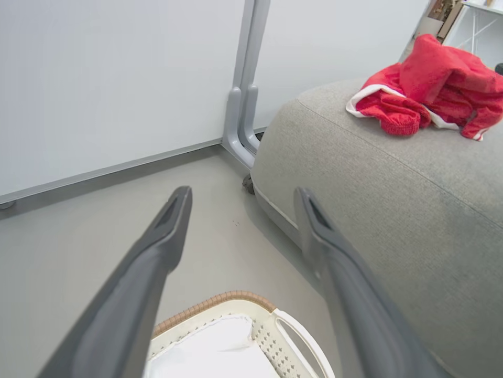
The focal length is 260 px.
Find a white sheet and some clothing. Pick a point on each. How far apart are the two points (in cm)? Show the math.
White sheet: pixel (217, 352), depth ≈ 38.3 cm
Clothing: pixel (438, 88), depth ≈ 35.3 cm
Gap across the image ≈ 50.3 cm
Depth gap = 38.3 − 35.3 = 3.0 cm
Total distance = √(gap across the image² + depth gap²) = √(50.3² + 3.0²) = 50.4 cm
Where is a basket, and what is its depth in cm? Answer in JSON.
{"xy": [233, 302], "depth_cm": 36.2}
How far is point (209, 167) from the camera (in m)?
0.788
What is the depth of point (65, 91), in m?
0.458
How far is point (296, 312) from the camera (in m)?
0.497
